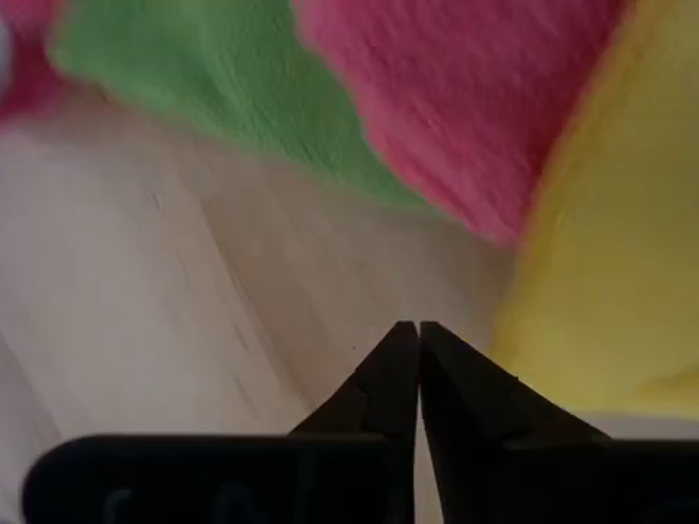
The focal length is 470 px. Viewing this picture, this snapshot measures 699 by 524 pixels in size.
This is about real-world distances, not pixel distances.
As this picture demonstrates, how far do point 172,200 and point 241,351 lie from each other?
0.056 metres

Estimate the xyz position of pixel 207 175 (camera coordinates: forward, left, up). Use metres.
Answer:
(0.154, 0.045, 0.028)

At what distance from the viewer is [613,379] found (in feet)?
0.399

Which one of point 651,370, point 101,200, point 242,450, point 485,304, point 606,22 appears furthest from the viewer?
point 101,200

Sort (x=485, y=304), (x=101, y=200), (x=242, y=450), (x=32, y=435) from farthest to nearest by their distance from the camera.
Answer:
(x=32, y=435) → (x=101, y=200) → (x=485, y=304) → (x=242, y=450)

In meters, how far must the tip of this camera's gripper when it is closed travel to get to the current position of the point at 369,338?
0.045

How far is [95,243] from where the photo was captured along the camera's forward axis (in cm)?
17.3

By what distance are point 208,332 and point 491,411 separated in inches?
4.93

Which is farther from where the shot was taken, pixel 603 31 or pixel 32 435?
pixel 32 435

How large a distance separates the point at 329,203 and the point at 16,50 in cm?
11.3

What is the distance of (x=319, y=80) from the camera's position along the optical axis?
12.2 cm

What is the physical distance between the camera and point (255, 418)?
0.172m

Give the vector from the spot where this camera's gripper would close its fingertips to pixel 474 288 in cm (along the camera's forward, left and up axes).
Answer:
(2.9, -1.9, 1.2)

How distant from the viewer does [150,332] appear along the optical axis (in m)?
0.176

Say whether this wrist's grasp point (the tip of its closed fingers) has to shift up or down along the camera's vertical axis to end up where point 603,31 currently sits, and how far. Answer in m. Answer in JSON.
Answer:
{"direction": "up", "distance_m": 0.070}

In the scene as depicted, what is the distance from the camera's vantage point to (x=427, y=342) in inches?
3.55

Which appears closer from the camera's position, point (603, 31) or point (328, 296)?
point (603, 31)

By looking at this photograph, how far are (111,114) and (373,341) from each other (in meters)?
0.113

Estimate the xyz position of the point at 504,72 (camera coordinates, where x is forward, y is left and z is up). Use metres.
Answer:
(0.104, -0.035, 0.043)

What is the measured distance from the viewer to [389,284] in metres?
0.145

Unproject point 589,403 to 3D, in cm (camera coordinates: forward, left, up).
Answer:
(12.8, -6.8, -4.0)

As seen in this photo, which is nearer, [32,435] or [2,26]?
[2,26]

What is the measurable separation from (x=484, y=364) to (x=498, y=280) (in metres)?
0.060

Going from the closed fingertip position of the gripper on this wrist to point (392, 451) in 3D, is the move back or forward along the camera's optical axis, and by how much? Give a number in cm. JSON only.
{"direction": "back", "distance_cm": 7.4}

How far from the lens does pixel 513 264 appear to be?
0.133 metres

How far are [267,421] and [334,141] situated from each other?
0.103 meters

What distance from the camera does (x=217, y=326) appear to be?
16.7 cm
